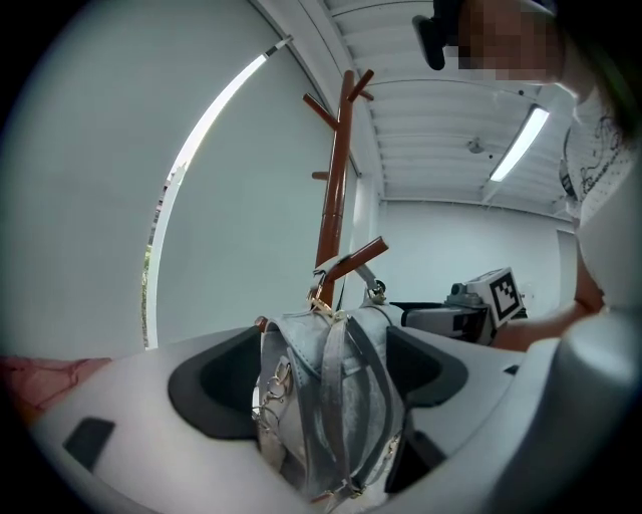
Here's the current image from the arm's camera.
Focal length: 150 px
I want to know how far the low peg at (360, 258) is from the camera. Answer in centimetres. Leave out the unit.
17.4
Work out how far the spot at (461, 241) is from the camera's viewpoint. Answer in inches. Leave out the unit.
80.1
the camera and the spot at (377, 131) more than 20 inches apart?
yes
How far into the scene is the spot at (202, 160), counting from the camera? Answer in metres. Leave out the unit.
0.378
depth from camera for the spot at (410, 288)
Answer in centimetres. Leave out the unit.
230.1
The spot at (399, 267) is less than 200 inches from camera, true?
yes
